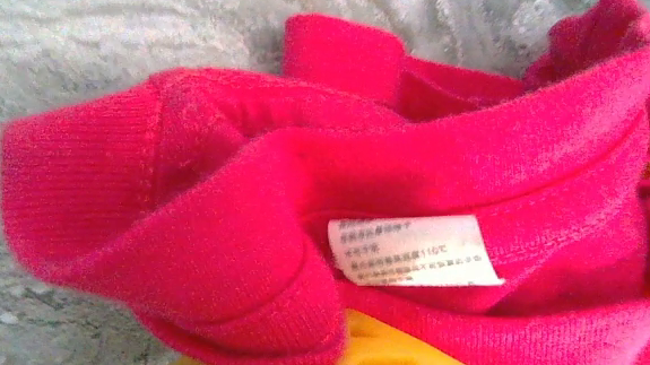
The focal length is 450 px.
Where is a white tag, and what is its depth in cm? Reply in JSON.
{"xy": [440, 250], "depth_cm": 7.7}
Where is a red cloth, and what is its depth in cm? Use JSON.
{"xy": [181, 220], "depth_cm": 6.0}
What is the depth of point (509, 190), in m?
0.075
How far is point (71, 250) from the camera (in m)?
0.069
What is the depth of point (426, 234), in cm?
7.6
